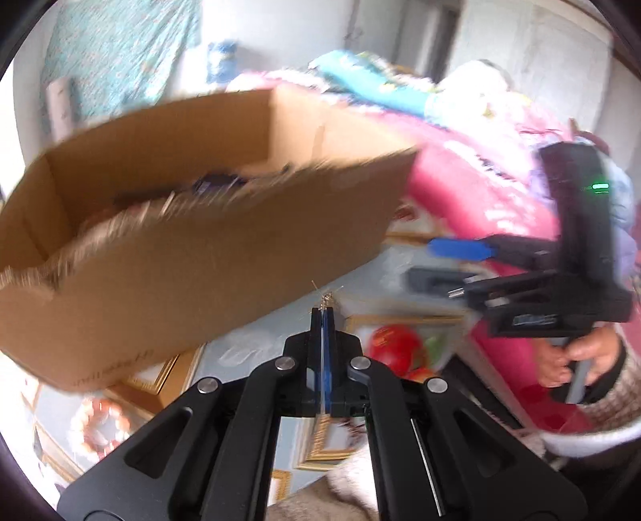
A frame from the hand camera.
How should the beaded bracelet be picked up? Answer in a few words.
Gently pinch the beaded band and lift.

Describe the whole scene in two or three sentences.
A black gripper reaches over a surface printed with pictures of gold frames, with a beaded bracelet lying on it and an open cardboard box on the left. On the right, a person's hand holds another black gripper device with a green light. Behind them are pink bedding, a patterned blue-green cloth and pale cabinets.

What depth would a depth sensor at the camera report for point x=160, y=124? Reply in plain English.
In this image, the depth of point x=160, y=124 is roughly 0.199 metres.

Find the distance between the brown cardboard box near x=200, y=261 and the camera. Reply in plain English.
The camera sees the brown cardboard box near x=200, y=261 at a depth of 0.098 metres.

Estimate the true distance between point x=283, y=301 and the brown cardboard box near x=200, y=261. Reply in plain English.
The segment joining point x=283, y=301 and the brown cardboard box near x=200, y=261 has a length of 0.085 metres.

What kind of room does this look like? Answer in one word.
Bedroom

